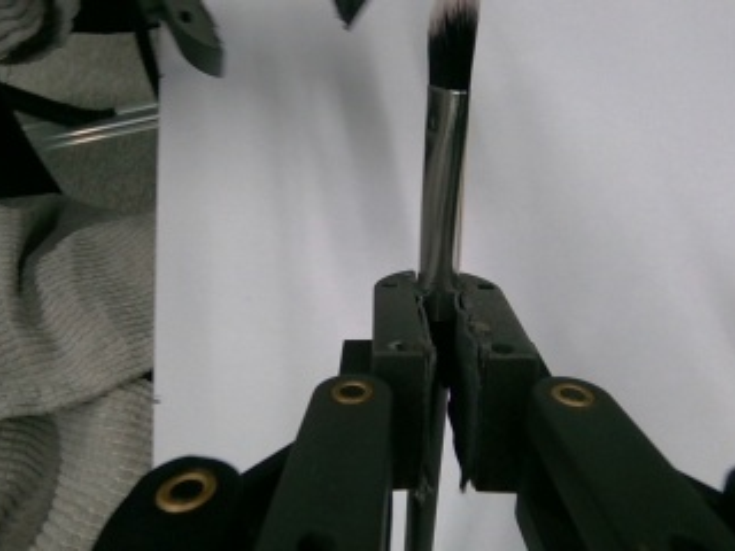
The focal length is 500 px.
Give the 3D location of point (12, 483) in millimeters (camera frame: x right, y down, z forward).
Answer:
(-187, 109, 267)

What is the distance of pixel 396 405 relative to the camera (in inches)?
3.02

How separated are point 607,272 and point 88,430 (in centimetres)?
29.0

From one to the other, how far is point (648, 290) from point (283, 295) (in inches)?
6.34

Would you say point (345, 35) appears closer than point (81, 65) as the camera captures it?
Yes

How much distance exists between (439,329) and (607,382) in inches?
5.31

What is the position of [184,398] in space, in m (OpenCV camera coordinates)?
(-0.079, 0.053, 0.218)

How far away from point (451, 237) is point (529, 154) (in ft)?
0.592

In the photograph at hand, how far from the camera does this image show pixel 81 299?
0.328 m

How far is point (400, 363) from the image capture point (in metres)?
0.077

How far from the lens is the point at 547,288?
21.6 centimetres

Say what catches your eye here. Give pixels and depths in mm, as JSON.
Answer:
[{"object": "brush", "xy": [446, 173], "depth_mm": 84}]

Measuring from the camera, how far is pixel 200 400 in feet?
0.709

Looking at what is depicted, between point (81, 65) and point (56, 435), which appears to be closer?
point (56, 435)

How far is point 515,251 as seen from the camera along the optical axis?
22.6cm

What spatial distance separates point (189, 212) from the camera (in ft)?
0.856

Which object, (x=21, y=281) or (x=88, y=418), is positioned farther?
(x=21, y=281)

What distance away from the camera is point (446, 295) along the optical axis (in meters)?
0.094
